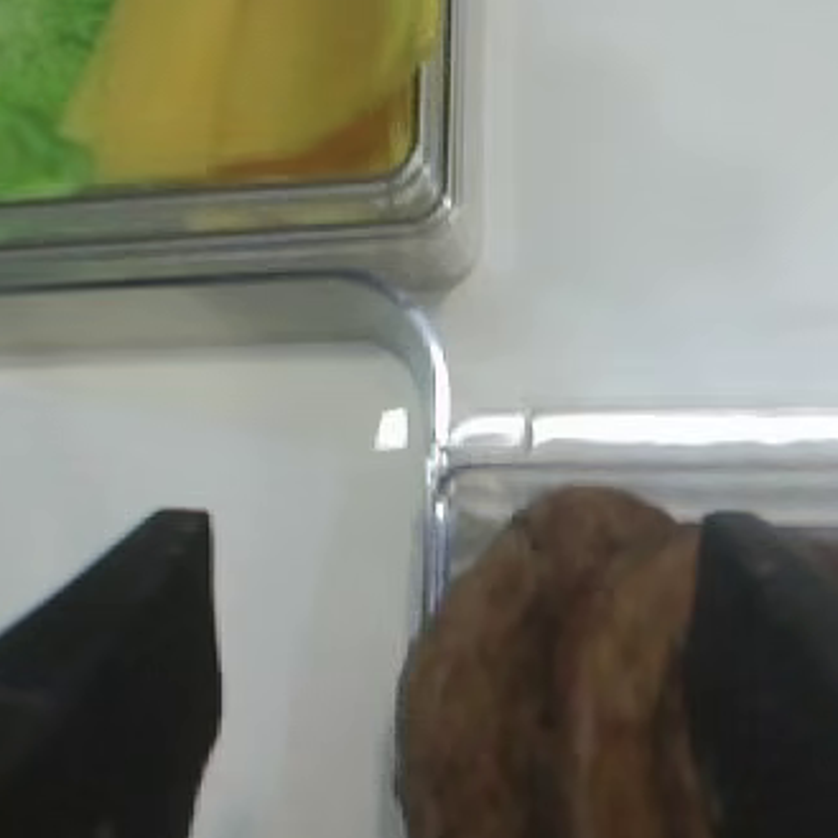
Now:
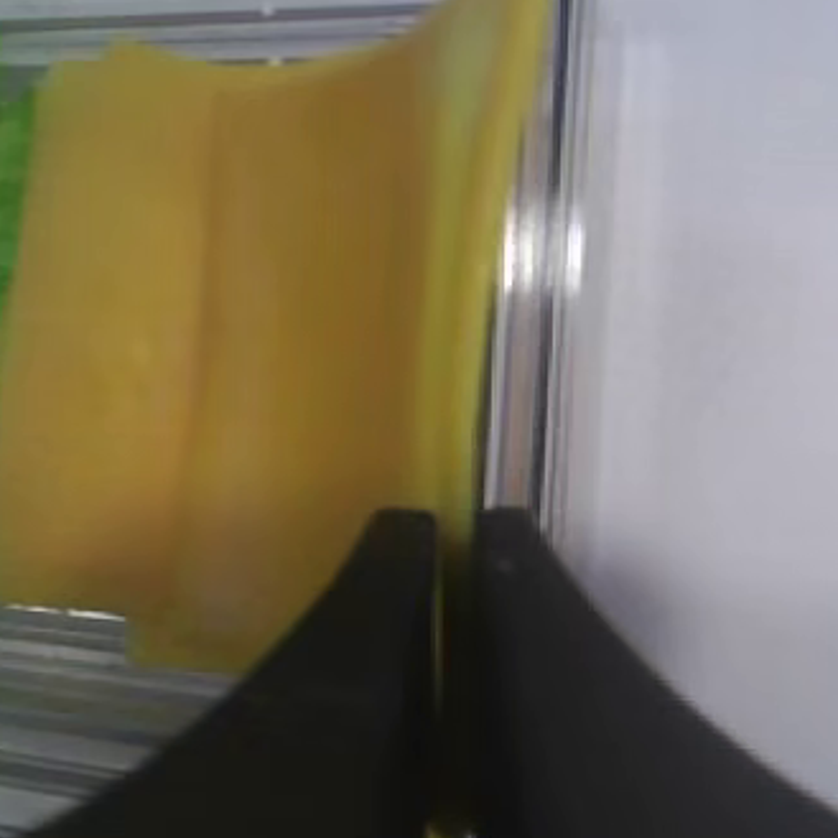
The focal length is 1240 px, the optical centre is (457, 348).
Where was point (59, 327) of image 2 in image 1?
[149, 15]
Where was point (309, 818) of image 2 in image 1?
on the gripper
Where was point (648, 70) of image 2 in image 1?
out of view
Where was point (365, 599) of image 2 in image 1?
on the gripper
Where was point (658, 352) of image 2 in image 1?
[515, 48]
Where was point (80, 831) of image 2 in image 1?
on the gripper
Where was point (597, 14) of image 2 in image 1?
out of view
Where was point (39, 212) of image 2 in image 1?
out of view
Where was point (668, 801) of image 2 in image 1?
on the gripper
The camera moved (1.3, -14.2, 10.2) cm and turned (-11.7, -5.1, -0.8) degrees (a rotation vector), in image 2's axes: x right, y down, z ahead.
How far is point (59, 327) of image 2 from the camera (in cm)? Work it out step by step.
In image 1: (149, 15)
Lens distortion: small
Corrected for the turn = (149, 15) rotated by (11.7, 5.1, 0.8) degrees = (251, -271)
Shift in y = -271 - 327 = -598 px
Pixels from centre = -271 - 348 = -619 px
Depth = (focal length · move down - pixels from centre · move ahead) / shift = (1240 · (-14.2) - (-619) · 10.2) / (-598) = (-17608 - (-6313.8)) / (-598) = -11294.2 / (-598) = 18.9 cm
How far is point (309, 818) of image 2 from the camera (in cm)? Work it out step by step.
In image 1: it moves with the camera, so can't triangulate
Depth by eye ≈ 6.5 cm
